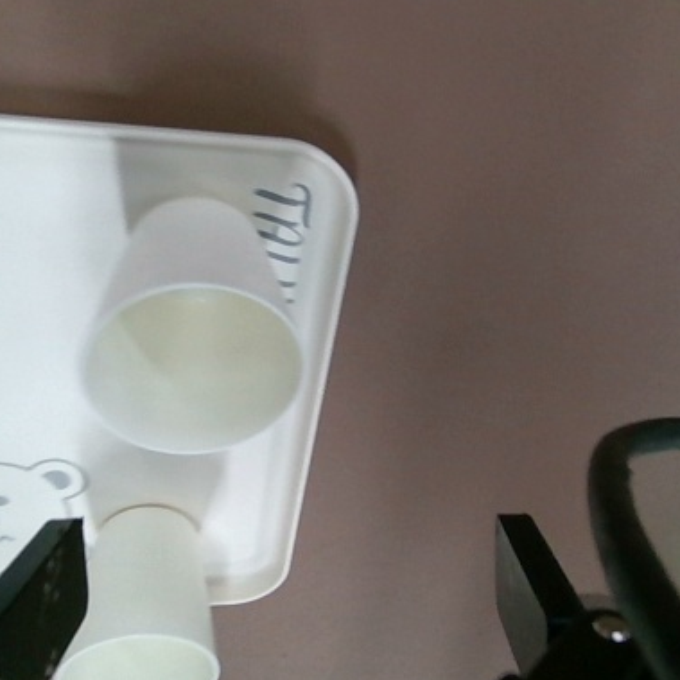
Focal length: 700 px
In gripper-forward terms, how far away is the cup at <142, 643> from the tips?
approx. 16.5 cm
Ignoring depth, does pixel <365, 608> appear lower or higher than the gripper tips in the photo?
lower
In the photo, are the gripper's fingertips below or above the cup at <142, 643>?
above
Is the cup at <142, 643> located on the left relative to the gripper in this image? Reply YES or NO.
YES
